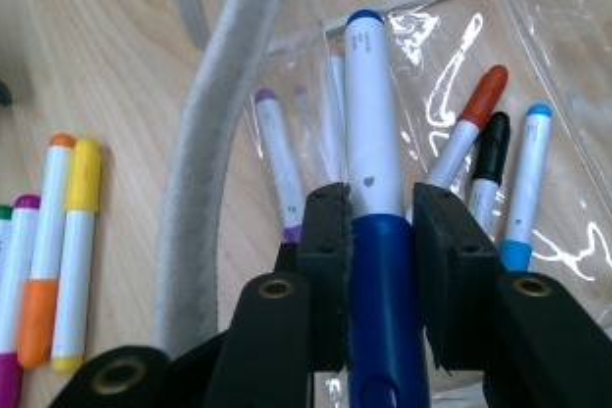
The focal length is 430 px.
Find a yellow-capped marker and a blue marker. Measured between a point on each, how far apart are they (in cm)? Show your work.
Yellow-capped marker: pixel (83, 171), depth ≈ 25.3 cm
Blue marker: pixel (516, 250), depth ≈ 23.5 cm
Difference in the image plane ≈ 25.4 cm
Depth difference = 25.3 - 23.5 = 1.8 cm
Straight-line distance = sqrt(difference in the image plane^2 + depth difference^2) = sqrt(25.4^2 + 1.8^2) = 25.5 cm
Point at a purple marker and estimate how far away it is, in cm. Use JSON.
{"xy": [267, 108], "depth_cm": 26.4}
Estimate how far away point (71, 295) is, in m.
0.236
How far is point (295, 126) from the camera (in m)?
0.269
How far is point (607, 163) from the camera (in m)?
0.263
